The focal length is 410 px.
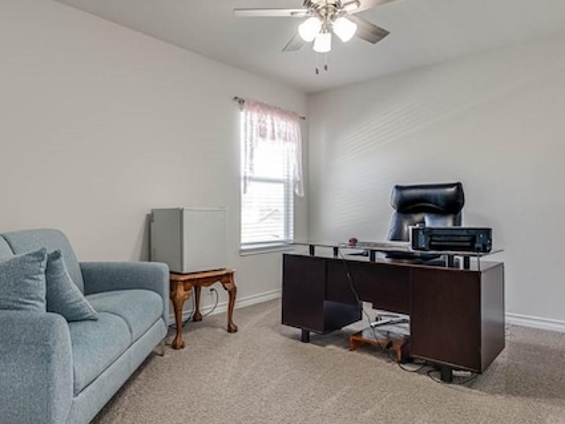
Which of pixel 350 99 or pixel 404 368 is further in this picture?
pixel 350 99

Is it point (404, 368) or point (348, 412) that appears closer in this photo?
point (348, 412)

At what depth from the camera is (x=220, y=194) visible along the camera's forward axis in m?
4.01

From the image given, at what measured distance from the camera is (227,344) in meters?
3.01

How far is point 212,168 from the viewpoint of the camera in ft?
12.9

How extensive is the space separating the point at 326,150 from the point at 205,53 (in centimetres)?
188

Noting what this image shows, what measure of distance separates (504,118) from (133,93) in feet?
10.6

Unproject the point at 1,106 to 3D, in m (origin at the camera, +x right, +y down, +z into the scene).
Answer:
(-1.80, -0.67, 2.55)

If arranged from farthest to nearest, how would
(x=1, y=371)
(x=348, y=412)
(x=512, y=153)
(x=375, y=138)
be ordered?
(x=375, y=138) > (x=512, y=153) > (x=348, y=412) > (x=1, y=371)

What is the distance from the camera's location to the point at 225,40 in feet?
11.4

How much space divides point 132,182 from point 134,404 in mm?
1800

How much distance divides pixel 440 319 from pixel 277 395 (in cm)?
105

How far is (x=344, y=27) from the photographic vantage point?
239cm

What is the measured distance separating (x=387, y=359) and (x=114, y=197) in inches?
91.9

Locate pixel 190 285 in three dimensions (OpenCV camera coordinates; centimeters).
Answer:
(-70, 55, 308)

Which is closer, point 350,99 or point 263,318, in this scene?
point 263,318

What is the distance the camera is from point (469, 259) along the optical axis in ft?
8.32

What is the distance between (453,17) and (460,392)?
262cm

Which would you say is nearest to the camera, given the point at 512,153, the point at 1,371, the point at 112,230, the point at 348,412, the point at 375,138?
the point at 1,371

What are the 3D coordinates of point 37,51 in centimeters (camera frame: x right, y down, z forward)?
(-167, -110, 272)

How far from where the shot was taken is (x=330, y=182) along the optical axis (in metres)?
4.94

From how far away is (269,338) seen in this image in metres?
3.19

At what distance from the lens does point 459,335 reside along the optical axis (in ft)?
7.84
